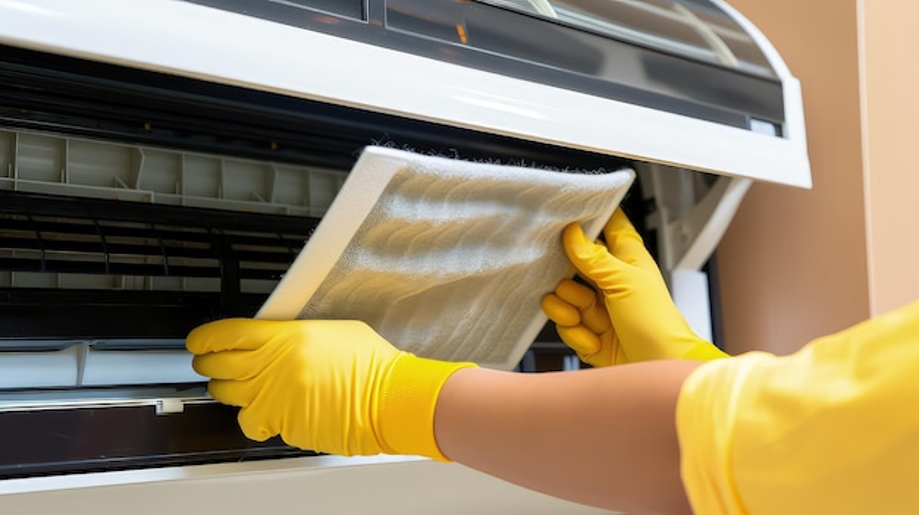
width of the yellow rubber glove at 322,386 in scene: 99mm
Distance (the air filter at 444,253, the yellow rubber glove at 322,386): 151mm
